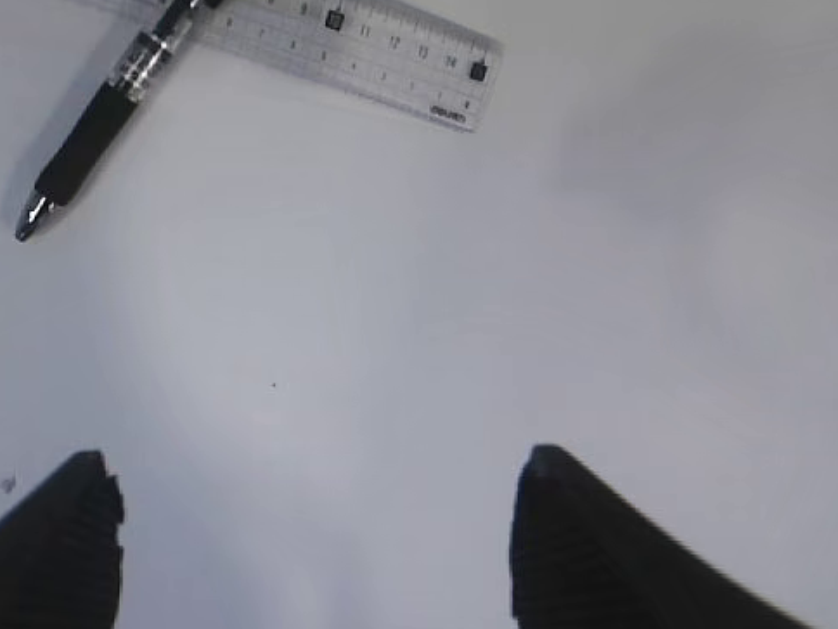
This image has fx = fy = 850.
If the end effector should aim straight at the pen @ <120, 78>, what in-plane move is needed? left by 5.3 centimeters, up by 2.8 centimeters
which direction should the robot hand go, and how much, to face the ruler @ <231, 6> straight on left by 2.1 centimeters, up by 4.6 centimeters
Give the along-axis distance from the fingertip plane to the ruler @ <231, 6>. about 16.8 centimeters
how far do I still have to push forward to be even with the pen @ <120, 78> about 15.4 centimeters
